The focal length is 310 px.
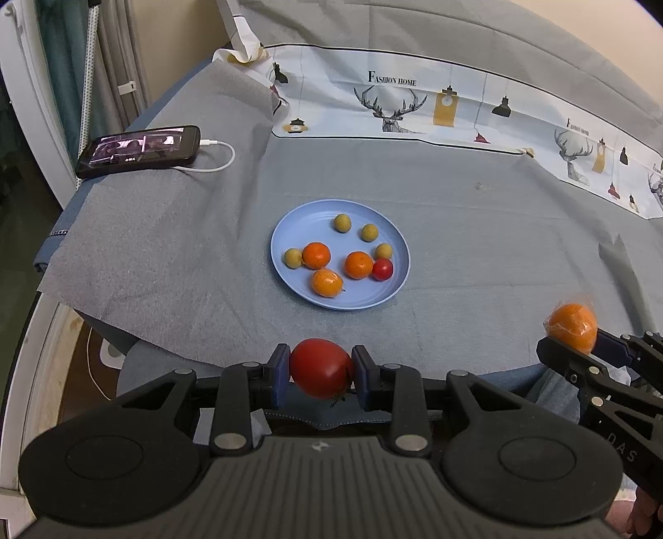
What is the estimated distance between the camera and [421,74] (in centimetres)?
61.7

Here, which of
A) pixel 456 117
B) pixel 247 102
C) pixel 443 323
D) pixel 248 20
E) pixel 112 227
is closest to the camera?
pixel 112 227

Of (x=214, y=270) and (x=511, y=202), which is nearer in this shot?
(x=214, y=270)

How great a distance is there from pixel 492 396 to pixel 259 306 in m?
0.326

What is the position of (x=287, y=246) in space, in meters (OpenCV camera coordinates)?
(-0.052, -0.045, 0.439)

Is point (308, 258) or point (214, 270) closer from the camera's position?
point (214, 270)

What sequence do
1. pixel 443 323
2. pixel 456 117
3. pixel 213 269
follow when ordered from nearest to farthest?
pixel 213 269
pixel 443 323
pixel 456 117

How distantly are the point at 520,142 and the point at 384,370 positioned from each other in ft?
2.976

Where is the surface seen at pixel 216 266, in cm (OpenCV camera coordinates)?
(-12.3, -1.3, 34.2)

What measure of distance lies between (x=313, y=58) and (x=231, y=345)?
657 mm

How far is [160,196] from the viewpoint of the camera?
29.0cm

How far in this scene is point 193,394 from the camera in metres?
0.089

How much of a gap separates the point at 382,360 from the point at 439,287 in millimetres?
150

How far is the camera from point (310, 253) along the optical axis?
414 millimetres

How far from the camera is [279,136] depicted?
62.9 centimetres

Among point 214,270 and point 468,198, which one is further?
point 468,198

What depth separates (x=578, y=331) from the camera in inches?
5.43

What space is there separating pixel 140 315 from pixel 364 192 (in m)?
0.433

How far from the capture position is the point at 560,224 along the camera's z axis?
55.6 cm

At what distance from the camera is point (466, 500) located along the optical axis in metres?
0.041

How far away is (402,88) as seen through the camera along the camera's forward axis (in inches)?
25.49

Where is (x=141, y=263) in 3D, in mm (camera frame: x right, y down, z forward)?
(-168, -13, 250)

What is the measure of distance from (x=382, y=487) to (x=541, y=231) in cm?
68.3
